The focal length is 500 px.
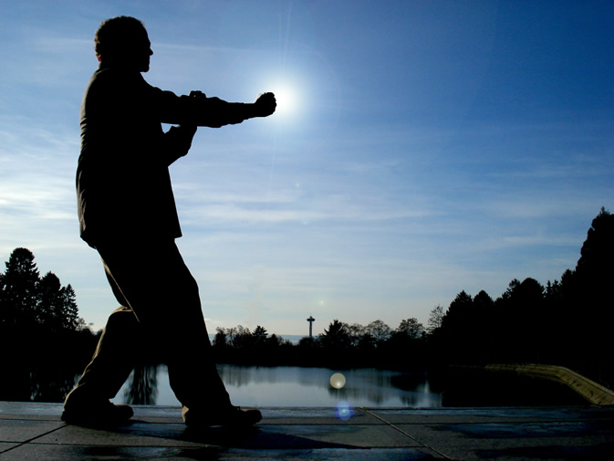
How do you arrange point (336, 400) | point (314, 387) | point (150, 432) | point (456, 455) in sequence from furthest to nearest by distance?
point (314, 387), point (336, 400), point (150, 432), point (456, 455)

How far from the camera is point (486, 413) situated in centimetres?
415

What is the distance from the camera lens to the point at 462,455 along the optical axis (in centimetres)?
242

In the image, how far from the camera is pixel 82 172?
3119 mm

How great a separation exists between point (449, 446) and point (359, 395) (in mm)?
49129

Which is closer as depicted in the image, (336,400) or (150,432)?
(150,432)

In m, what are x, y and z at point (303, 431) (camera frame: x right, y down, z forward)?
(-0.02, 1.23, 3.05)

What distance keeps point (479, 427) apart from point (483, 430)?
4.4 inches

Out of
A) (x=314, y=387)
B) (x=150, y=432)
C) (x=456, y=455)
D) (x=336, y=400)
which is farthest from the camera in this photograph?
(x=314, y=387)

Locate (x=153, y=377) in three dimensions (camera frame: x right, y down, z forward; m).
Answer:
(-19.87, 19.04, 64.62)

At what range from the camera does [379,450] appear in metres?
2.52

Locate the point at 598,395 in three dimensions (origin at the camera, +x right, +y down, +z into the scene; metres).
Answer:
(20.70, 11.71, 35.34)

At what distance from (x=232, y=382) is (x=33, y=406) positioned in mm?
60338

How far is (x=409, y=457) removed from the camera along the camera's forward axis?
235 centimetres

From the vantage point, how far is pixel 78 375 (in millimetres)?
56750

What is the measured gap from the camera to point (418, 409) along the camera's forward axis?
426cm

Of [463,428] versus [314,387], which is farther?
[314,387]

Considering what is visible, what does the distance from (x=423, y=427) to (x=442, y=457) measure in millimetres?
912

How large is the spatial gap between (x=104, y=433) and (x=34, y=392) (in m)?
46.7

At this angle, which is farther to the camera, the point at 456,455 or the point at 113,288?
the point at 113,288

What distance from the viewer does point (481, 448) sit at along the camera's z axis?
261cm

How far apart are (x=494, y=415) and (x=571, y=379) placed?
175ft

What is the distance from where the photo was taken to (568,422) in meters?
3.58
